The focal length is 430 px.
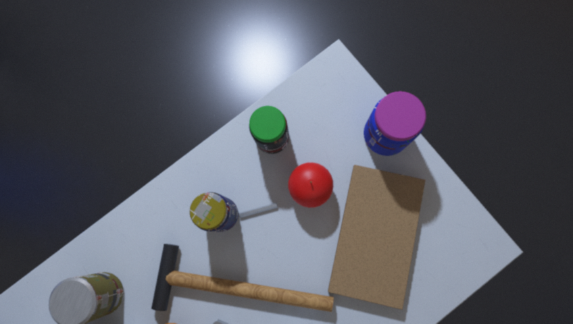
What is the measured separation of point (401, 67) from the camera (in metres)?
1.50

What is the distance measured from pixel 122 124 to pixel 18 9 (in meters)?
0.61

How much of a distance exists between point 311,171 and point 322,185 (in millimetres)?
30

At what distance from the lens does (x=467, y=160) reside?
1437mm

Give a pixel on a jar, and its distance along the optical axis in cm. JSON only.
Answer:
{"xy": [394, 123], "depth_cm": 66.3}

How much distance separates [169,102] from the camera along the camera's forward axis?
151.8 centimetres

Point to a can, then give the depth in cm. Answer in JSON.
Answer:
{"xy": [85, 298], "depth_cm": 65.8}

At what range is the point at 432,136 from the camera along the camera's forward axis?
4.775 ft

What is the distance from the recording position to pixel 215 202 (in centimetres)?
66.9

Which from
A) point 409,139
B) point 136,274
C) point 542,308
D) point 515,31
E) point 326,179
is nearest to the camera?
point 409,139

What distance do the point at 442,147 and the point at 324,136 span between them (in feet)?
2.60

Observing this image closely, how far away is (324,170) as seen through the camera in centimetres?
72.6

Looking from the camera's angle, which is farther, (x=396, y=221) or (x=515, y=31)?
(x=515, y=31)

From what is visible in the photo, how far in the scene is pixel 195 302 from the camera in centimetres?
75.7

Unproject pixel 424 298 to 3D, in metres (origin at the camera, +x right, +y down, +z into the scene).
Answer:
(0.235, 0.232, 0.741)

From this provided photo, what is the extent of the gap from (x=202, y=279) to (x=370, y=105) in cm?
43.0

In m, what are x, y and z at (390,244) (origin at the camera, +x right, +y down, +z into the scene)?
(0.176, 0.139, 0.737)

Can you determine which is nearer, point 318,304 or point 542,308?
point 318,304

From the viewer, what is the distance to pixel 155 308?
0.73 meters
